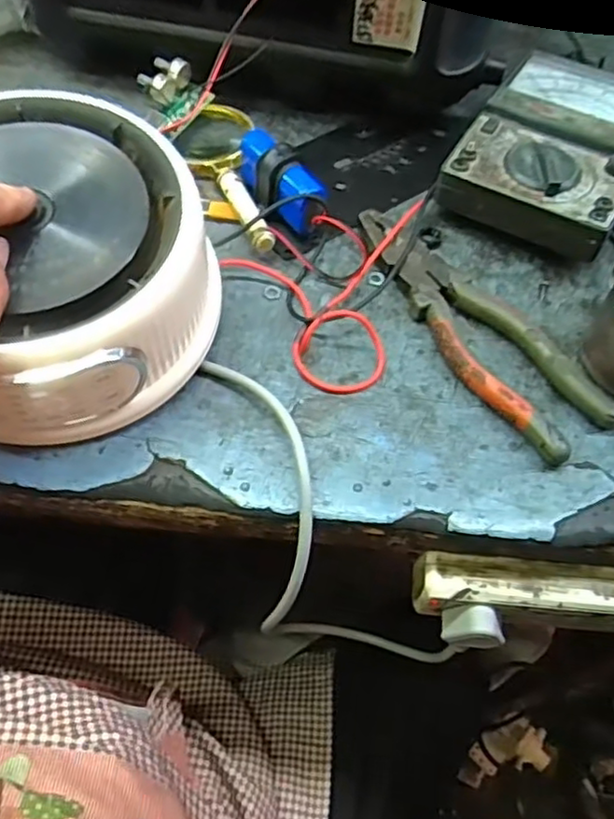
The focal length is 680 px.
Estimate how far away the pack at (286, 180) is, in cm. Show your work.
Edges: (247, 131), (322, 201)
Real size ≈ 6.4 cm
Size in pixels = √((322 − 247)² + (201 − 131)²) = 103 px
Distance = focal length × real size ÷ size in pixels = 680 × 6.4 ÷ 103 = 42.3 cm
